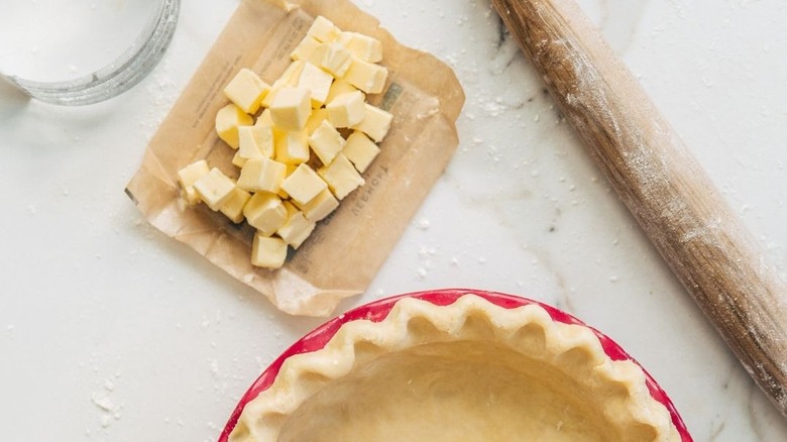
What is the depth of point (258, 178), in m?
0.78
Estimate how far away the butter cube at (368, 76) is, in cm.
79.1
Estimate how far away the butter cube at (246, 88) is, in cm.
79.0
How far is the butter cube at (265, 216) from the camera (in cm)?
78.7
